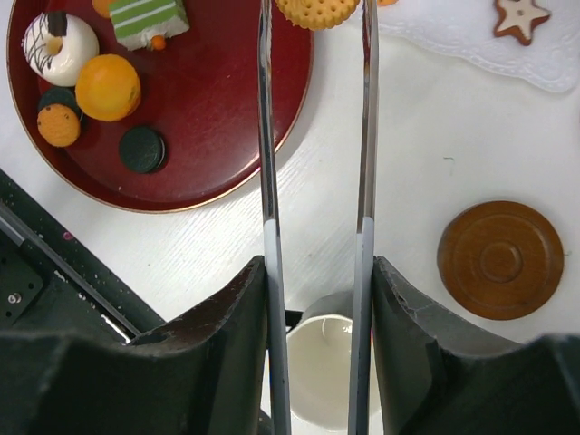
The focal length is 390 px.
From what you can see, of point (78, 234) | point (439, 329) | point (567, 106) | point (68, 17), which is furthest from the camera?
point (78, 234)

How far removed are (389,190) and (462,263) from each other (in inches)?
3.72

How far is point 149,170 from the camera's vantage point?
15.49 inches

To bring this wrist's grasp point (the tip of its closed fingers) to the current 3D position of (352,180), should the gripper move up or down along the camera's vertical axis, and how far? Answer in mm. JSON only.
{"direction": "up", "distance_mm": 52}

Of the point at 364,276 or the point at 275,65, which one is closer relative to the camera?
the point at 364,276

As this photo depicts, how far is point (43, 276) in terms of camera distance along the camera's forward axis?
1.408 ft

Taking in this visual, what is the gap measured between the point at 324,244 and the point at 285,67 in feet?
0.568

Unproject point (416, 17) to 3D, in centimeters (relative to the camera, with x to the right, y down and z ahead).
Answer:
(11.6, -18.3, 34.9)

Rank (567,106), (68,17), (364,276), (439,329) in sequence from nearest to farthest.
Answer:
(439,329) → (364,276) → (567,106) → (68,17)

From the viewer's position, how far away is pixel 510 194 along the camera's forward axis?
1.126ft

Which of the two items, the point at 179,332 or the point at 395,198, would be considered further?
the point at 395,198

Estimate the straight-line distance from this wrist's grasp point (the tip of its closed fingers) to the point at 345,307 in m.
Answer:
0.169

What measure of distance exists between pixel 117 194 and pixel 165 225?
0.186 ft

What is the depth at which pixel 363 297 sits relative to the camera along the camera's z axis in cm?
12.6

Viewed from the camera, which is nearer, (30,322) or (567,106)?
(567,106)

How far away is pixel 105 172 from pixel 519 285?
416mm

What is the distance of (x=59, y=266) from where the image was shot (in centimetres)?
43.9

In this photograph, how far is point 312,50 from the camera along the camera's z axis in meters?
0.352

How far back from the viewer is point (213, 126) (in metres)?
0.392

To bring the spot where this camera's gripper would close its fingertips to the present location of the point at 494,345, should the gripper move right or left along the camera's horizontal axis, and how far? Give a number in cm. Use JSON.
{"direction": "right", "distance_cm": 2.4}

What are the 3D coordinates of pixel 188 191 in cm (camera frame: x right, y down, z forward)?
(-9.9, -2.6, 39.8)

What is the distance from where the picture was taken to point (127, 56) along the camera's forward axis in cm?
40.6

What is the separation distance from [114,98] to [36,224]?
17.8cm

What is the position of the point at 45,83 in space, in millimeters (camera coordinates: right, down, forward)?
(-247, -136, 419)

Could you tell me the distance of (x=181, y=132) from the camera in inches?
15.67

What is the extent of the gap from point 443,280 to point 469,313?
1.67 inches

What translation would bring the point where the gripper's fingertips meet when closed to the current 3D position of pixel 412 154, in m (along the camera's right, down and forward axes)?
(0.104, -0.076, 0.210)
